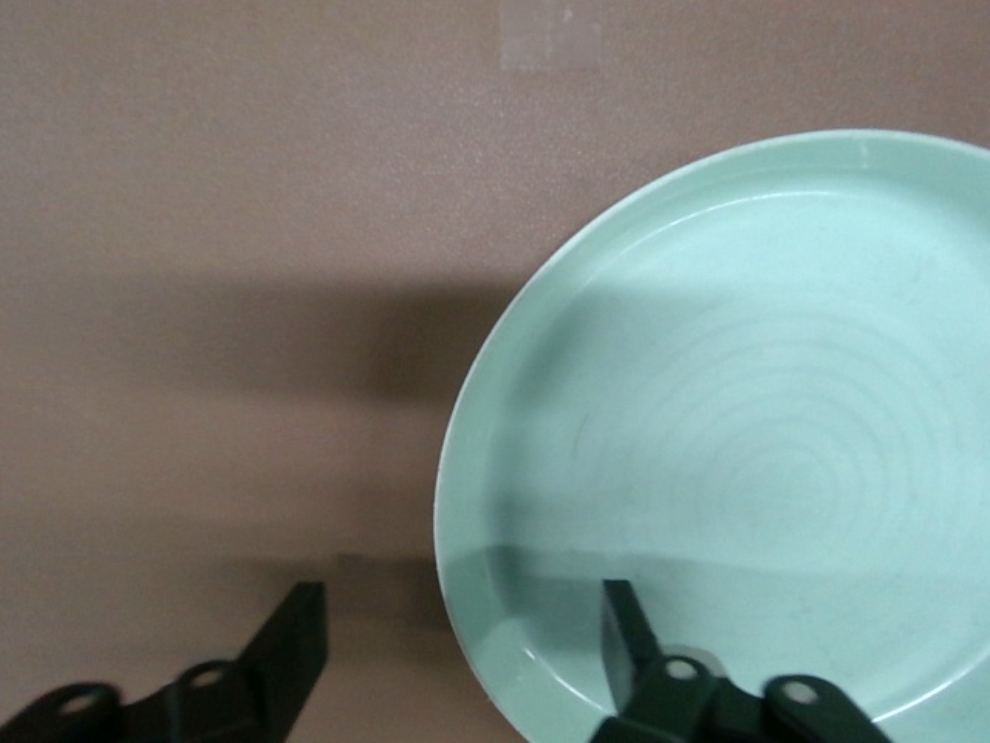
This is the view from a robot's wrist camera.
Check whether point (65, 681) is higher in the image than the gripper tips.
No.

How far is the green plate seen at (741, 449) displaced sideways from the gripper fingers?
My estimate is 7 centimeters to the right.

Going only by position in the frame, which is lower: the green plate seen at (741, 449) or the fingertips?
The fingertips are lower in the frame.

